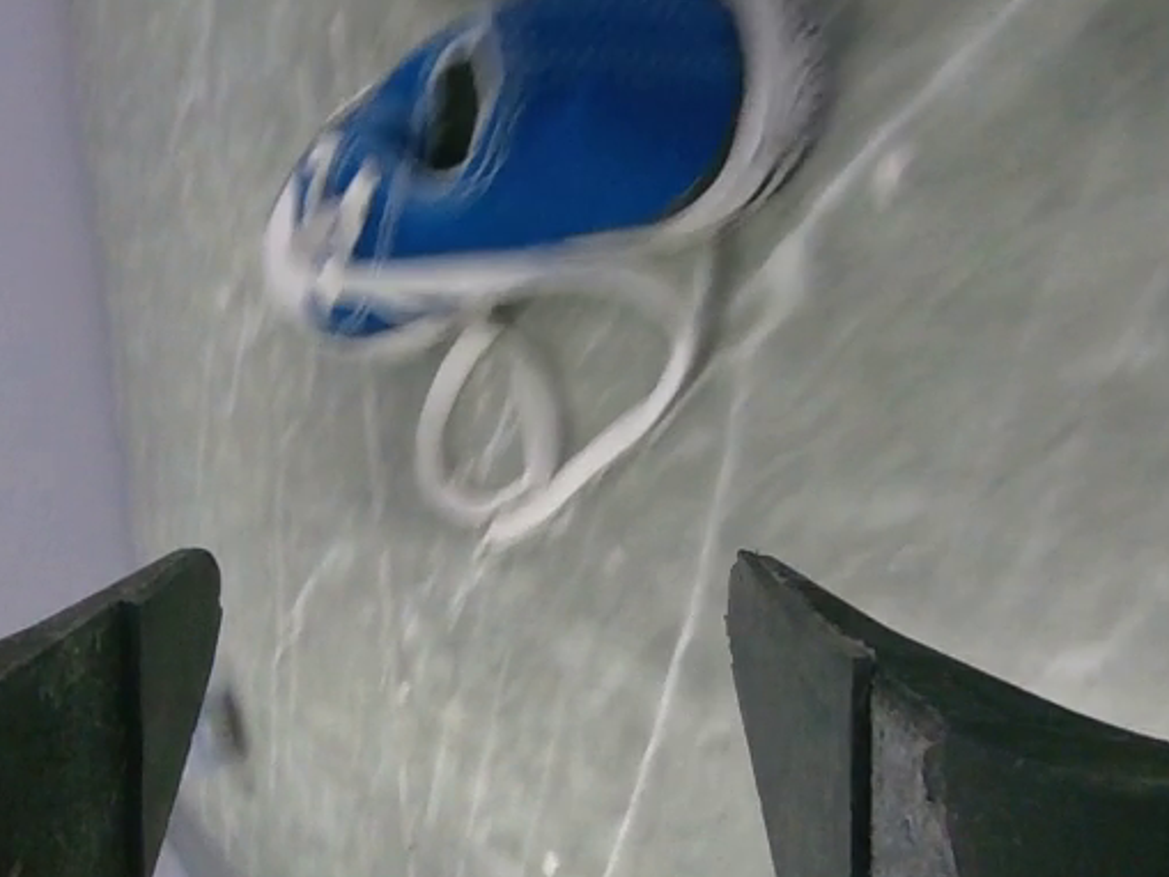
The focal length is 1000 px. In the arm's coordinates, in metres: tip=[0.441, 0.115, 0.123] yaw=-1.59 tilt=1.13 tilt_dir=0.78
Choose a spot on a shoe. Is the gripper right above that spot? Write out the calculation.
Shoe: at (582, 129)
Going straight down, the gripper lands at: (935, 480)
Error right in the image ≈ -0.043 m
Error up in the image ≈ 0.072 m
Image right, in the arm's axes = (cos(yaw), sin(yaw)) = (cos(-1.59), sin(-1.59)) = (-0.019, -1.000)
Image up, in the arm's axes = (-sin(yaw), cos(yaw)) = (1.000, -0.019)
Move = error right · image right + error up · image up = -0.043 · (-0.019, -1.000) + 0.072 · (1.000, -0.019) = (0.073, 0.042) m
Target = tip + move = (0.441, 0.115) + (0.073, 0.042) = (0.514, 0.157) m
Distance to move = √(0.073² + 0.042²) = 0.084 m
Lined up (within 0.02 m)? 0.084 ≥ 0.02, so no
